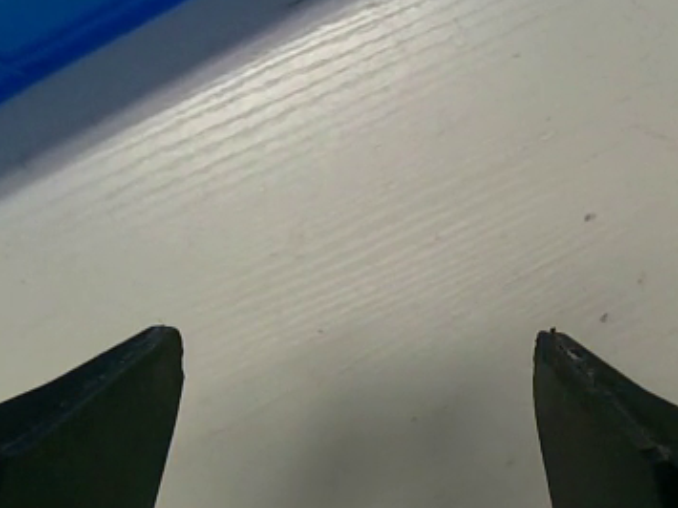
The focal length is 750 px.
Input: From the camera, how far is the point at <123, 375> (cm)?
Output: 12.0 cm.
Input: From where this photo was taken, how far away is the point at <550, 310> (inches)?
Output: 10.0 in.
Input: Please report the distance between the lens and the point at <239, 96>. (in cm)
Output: 25.0 cm.
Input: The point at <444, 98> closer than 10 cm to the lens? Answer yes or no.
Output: No.
